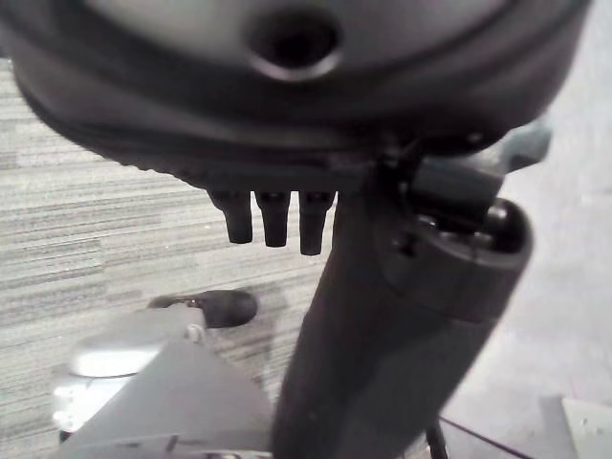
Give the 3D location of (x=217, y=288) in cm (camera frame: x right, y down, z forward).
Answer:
(-19.6, 10.7, 62.9)

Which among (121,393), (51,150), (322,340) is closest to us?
(322,340)

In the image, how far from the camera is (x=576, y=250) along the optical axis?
37.6cm

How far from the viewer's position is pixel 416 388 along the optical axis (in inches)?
2.62

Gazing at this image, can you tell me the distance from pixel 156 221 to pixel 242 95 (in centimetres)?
63.3

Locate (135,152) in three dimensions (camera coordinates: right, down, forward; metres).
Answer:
(-0.037, -0.019, 0.063)

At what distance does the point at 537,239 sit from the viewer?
0.418 m

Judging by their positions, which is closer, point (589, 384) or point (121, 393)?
point (121, 393)

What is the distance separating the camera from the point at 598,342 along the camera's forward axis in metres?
0.368

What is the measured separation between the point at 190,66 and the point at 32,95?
4.2cm

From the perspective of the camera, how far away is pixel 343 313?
7.0cm

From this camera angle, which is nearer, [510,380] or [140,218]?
[510,380]

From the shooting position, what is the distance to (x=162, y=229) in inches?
23.91

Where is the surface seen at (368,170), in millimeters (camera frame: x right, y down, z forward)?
(13, -15, 63)

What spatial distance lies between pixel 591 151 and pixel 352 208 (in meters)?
0.441

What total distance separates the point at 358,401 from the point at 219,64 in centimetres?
7.8

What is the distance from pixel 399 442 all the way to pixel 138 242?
640 millimetres

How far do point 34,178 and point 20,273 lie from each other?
183 mm

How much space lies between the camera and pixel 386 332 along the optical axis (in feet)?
0.210

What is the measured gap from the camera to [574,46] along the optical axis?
43 mm

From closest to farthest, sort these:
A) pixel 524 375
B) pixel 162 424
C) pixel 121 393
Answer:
pixel 162 424, pixel 121 393, pixel 524 375

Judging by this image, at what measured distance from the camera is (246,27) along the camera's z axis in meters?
0.044

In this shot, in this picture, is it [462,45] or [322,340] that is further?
[322,340]
